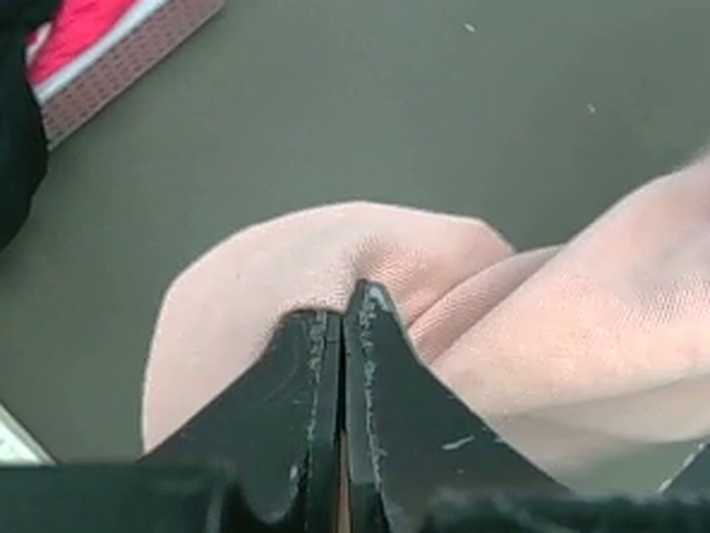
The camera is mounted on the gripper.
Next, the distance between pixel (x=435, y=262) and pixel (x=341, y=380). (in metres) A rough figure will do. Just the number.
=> 0.07
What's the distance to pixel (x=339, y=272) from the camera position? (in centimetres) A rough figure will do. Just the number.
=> 15
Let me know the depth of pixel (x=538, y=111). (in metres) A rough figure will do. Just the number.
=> 0.64
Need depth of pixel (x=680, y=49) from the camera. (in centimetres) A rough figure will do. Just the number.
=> 64
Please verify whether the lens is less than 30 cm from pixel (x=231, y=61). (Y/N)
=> N.
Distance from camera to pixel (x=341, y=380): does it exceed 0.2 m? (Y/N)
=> N.
